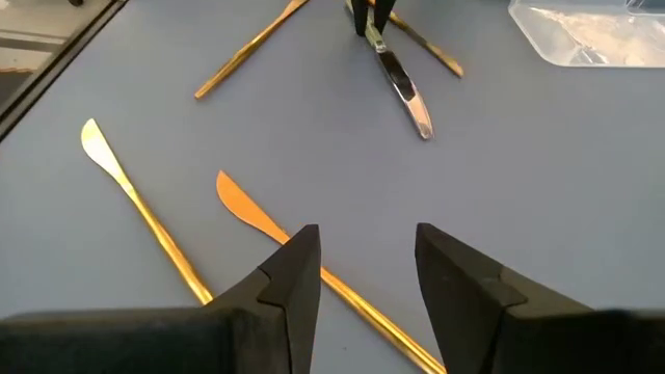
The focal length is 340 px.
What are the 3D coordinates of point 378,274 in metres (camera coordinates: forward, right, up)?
(0.201, 0.027, -0.052)

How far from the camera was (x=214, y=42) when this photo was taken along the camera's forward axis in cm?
32.6

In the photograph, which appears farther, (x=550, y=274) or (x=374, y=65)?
(x=374, y=65)

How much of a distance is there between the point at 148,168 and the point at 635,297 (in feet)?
1.062

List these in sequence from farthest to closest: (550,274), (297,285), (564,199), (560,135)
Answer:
(560,135) > (564,199) > (550,274) > (297,285)

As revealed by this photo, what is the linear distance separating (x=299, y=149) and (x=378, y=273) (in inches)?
4.29

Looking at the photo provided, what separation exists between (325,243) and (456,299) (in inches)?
5.42

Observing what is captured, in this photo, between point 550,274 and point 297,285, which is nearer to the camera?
point 297,285

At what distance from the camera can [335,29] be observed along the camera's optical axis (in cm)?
34.8

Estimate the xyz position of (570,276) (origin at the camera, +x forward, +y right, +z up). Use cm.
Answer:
(20.6, 14.7, -5.5)

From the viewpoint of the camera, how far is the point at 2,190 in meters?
0.221

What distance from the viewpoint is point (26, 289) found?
0.186 metres

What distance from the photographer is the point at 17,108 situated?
0.258 meters

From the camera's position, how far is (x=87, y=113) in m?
0.264

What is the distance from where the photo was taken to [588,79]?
0.321 m

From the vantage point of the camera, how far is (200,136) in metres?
0.256

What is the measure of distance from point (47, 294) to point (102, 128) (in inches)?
5.04

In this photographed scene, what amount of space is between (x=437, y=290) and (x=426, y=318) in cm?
11.4

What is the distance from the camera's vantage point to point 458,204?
0.761 ft

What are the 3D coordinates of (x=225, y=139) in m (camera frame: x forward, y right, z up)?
(0.255, -0.081, 0.037)

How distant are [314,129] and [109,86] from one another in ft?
0.591

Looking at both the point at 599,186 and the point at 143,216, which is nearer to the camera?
the point at 143,216

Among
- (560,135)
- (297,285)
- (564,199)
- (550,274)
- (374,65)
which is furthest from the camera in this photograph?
(374,65)
